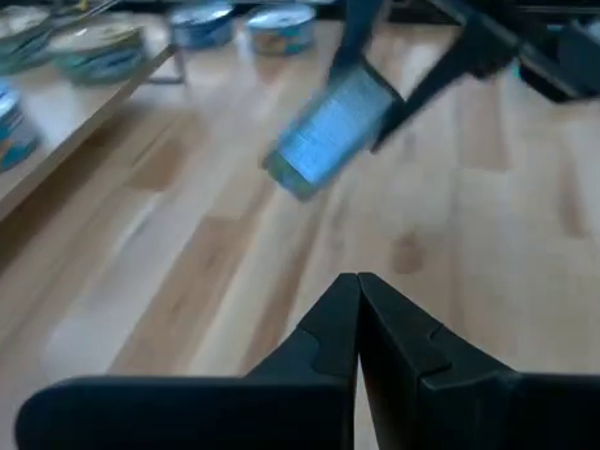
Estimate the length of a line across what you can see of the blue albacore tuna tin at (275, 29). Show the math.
Actual size ~ 7.9 cm
Edges: (247, 29), (313, 29)
Size in pixels = 313 - 247 = 66 px
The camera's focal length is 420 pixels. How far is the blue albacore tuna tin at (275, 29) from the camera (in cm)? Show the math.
Depth = focal length * actual size / size in pixels = 420 * 7.9 / 66 = 50.3 cm
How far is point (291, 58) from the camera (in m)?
0.49
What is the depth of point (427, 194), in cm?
31.4
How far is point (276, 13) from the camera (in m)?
0.52
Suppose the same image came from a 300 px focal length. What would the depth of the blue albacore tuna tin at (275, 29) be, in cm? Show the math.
Depth = focal length * actual size / size in pixels = 300 * 7.9 / 66 = 35.9 cm
